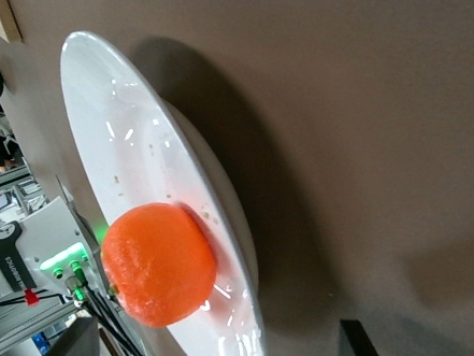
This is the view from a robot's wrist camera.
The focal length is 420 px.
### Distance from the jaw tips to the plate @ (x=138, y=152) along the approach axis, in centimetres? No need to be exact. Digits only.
13

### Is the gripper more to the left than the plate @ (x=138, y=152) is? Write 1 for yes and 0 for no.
0

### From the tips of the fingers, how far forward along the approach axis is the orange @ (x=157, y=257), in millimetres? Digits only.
66

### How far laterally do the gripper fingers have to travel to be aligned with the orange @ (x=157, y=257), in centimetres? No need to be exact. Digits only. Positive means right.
-4

